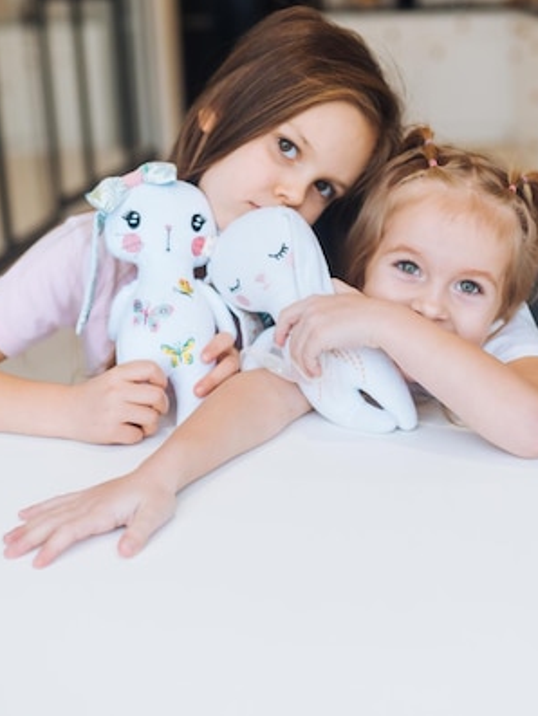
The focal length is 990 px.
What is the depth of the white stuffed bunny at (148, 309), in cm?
89.3
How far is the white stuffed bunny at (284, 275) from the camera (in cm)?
87.4
